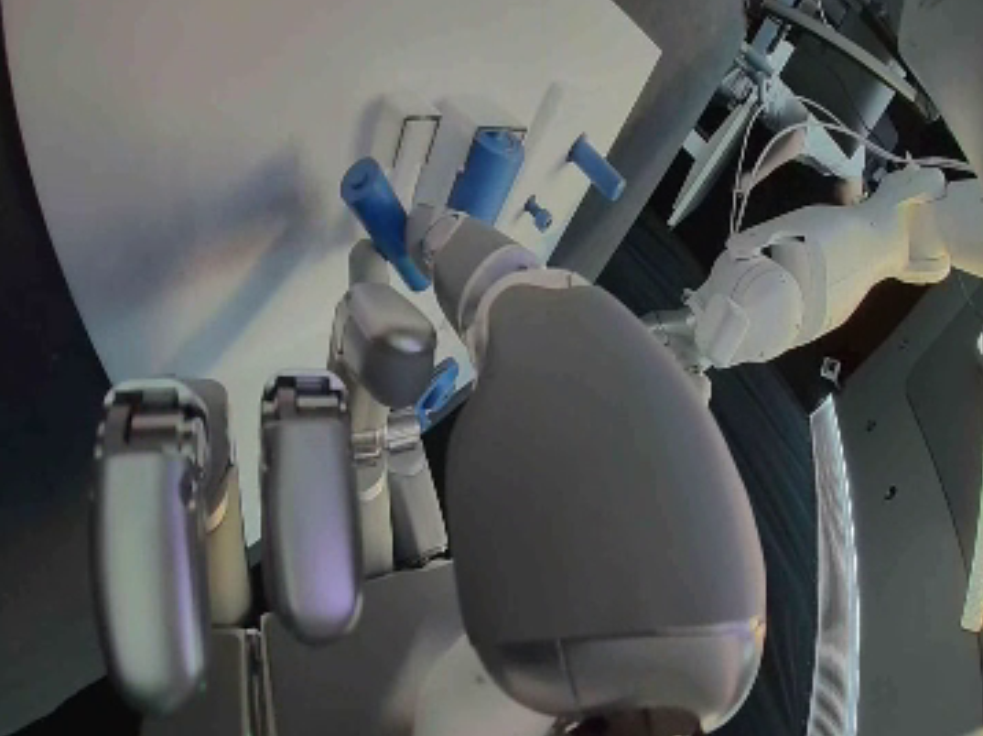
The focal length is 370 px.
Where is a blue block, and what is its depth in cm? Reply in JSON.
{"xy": [487, 174], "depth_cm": 15.2}
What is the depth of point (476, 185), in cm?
15.6
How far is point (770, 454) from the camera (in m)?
1.53
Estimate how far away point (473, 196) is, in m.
0.16
